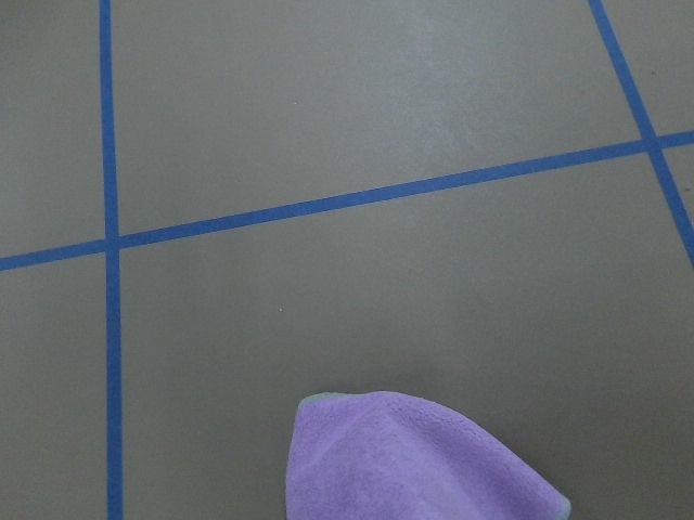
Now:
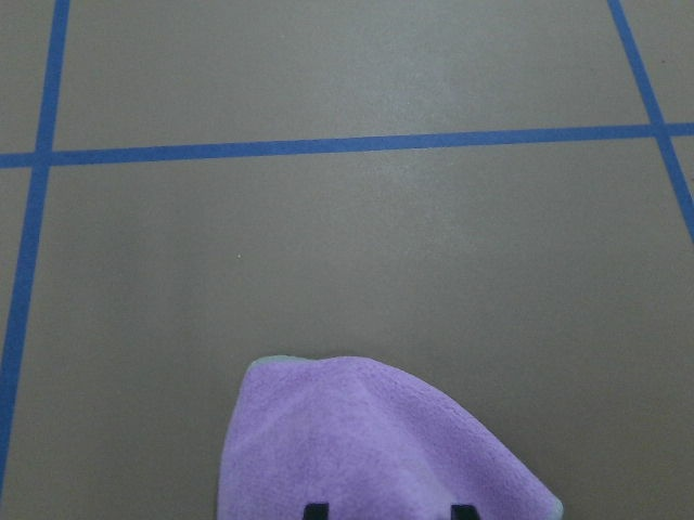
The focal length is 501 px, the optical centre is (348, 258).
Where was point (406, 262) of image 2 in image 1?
[423, 299]
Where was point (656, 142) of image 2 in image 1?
[648, 157]
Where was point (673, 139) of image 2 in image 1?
[665, 151]
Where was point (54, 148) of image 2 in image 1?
[120, 233]
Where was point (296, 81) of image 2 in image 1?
[312, 144]
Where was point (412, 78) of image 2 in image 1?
[414, 126]
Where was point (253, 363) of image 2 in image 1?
[302, 401]
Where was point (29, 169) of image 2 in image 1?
[104, 254]
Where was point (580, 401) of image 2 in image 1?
[587, 408]
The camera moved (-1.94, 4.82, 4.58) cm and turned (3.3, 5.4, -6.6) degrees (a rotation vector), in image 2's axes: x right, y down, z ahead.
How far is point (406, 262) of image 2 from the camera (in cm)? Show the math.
Same point in image 1: (423, 299)
Lens distortion: small
Corrected for the turn = (423, 299) rotated by (-3.3, -5.4, 6.6) degrees = (369, 333)
Parallax in y = 333 - 262 = 71 px
Pixels from centre = 333 - 258 = 75 px
Depth = (focal length * move down - pixels from centre * move ahead) / parallax = (501 * 4.82 - 75 * 4.58) / 71 = (2414.82 - 343.5) / 71 = 2071.32 / 71 = 29.2 cm
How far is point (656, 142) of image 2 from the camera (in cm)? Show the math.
Same point in image 1: (648, 157)
Lens distortion: small
Corrected for the turn = (648, 157) rotated by (-3.3, -5.4, 6.6) degrees = (592, 221)
Parallax in y = 221 - 142 = 79 px
Pixels from centre = 221 - 258 = -37 px
Depth = (focal length * move down - pixels from centre * move ahead) / parallax = (501 * 4.82 - (-37) * 4.58) / 79 = (2414.82 - (-169.46)) / 79 = 2584.28 / 79 = 32.7 cm
